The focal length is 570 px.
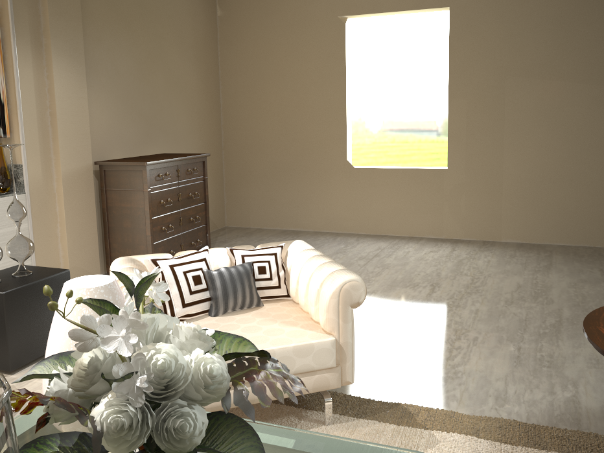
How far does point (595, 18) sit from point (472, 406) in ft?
11.3

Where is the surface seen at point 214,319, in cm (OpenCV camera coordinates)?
(-32, 34, 213)

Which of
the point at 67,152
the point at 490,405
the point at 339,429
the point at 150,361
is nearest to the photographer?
the point at 150,361

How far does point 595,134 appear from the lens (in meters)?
4.43

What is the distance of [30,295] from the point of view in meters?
2.60

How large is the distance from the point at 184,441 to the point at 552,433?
4.82ft

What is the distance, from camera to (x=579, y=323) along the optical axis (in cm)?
298

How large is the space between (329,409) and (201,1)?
419 cm

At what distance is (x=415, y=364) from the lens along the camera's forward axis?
100 inches

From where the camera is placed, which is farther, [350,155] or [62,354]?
[350,155]

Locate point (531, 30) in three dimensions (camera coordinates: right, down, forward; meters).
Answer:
(1.81, -1.55, 4.44)

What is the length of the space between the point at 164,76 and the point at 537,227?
330 centimetres

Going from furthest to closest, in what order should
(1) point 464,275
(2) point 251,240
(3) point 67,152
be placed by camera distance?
1. (2) point 251,240
2. (1) point 464,275
3. (3) point 67,152

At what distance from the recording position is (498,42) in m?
4.54

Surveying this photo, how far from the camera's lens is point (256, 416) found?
7.00 ft

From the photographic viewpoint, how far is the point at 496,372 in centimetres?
245

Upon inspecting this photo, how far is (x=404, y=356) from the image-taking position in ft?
8.67

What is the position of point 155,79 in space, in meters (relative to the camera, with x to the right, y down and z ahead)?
(-1.17, -1.18, 4.53)

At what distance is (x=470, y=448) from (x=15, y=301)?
1938mm

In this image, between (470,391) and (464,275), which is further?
(464,275)

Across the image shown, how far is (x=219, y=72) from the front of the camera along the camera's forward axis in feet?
18.0

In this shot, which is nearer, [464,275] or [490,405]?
[490,405]

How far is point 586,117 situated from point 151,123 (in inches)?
134
